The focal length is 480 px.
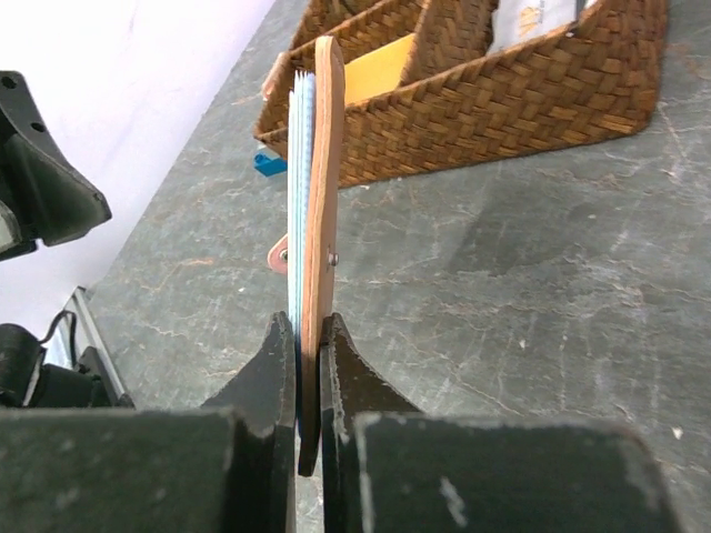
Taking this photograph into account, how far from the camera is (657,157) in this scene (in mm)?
250

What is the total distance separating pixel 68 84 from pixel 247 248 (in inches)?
17.93

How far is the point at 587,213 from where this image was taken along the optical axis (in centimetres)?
26.0

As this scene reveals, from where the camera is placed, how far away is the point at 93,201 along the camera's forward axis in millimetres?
218

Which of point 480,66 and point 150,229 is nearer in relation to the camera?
point 480,66

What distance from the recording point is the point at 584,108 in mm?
256

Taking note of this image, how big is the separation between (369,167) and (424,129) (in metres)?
0.071

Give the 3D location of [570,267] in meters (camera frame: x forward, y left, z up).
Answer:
(0.252, -0.108, 0.000)

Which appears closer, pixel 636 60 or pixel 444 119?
pixel 636 60

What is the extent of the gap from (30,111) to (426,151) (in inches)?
9.33

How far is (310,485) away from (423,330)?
20.9 centimetres

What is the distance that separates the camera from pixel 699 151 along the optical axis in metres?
0.239

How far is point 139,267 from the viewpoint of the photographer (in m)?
0.628

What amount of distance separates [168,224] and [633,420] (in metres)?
0.572

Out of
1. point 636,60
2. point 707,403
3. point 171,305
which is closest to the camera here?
point 707,403

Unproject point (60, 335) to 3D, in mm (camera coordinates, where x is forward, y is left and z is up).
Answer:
(694, 450, -106)

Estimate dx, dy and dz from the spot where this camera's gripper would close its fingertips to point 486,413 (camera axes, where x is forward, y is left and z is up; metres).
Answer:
(0.096, -0.079, -0.056)

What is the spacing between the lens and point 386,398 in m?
0.084

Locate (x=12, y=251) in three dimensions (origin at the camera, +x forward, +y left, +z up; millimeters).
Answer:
(244, 185, 8)

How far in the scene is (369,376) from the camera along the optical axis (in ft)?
0.309

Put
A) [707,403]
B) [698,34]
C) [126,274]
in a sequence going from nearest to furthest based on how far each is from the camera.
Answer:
[707,403]
[698,34]
[126,274]

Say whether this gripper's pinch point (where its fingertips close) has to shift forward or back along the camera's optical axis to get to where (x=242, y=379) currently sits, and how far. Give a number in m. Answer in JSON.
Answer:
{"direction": "back", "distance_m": 0.058}

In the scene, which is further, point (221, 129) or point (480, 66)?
point (221, 129)

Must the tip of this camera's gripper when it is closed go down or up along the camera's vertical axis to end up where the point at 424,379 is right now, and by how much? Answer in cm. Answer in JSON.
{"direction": "down", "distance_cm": 4.7}

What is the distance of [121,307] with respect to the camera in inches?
23.88

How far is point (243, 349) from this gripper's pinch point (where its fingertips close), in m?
0.264

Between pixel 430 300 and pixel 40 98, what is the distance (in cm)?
67.0
